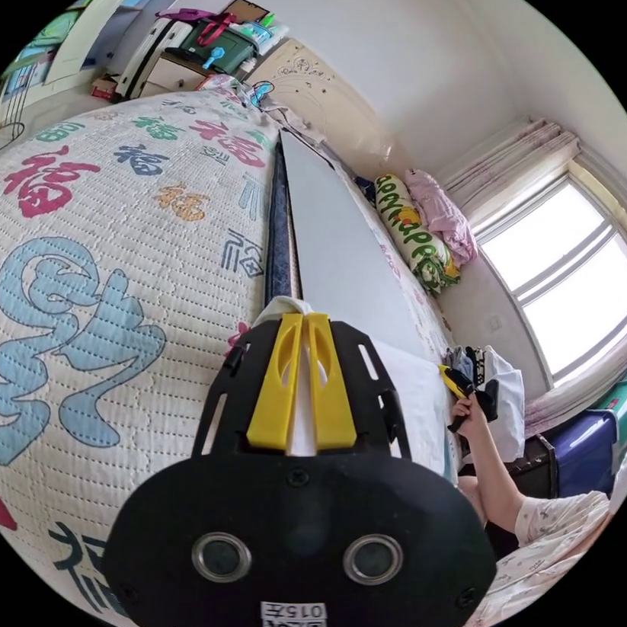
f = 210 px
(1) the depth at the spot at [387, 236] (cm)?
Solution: 186.4
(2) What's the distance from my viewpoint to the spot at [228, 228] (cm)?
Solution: 35.4
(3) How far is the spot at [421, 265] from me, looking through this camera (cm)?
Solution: 186.7
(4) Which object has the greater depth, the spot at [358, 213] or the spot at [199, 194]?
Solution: spot at [358, 213]
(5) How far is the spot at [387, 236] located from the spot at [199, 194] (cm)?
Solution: 184.3
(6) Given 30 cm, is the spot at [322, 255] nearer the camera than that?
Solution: no
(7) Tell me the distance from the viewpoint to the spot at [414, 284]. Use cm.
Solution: 161.4
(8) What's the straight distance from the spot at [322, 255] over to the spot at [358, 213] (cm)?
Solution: 82.4
